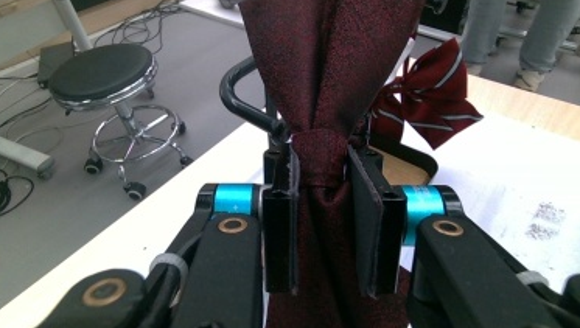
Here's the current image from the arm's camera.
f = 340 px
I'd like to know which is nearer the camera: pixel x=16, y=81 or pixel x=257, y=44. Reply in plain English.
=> Pixel x=257, y=44, it seems.
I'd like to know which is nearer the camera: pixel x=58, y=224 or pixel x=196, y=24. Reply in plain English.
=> Pixel x=58, y=224, it seems.
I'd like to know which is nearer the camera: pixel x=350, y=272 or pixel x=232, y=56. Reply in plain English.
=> Pixel x=350, y=272, it seems.
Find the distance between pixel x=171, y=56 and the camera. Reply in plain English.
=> Roughly 1.92 m.
